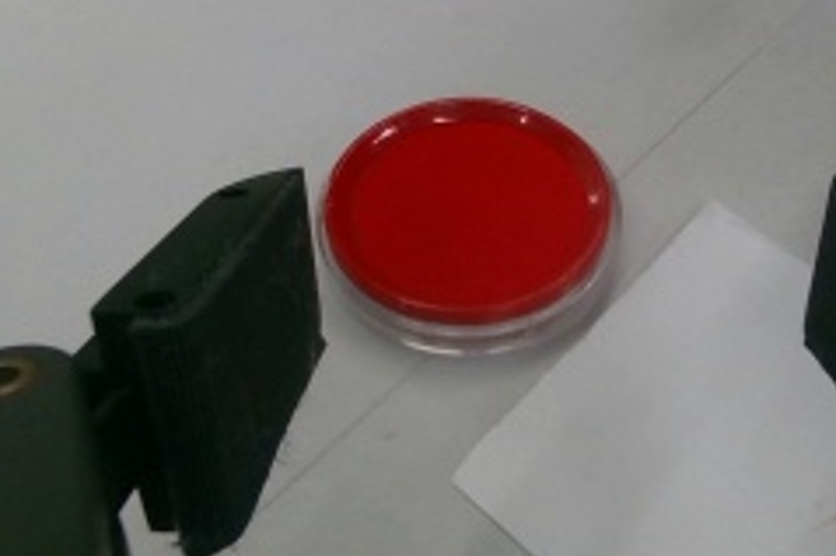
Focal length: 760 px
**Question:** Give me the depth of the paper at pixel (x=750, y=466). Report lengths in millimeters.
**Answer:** 176 millimeters

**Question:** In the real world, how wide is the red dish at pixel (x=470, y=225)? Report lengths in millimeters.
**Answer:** 76 millimeters

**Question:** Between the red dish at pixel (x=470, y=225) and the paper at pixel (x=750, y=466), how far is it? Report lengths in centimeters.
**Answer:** 9.1 centimeters

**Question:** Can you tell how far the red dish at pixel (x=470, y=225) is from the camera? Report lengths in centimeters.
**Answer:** 19.9 centimeters

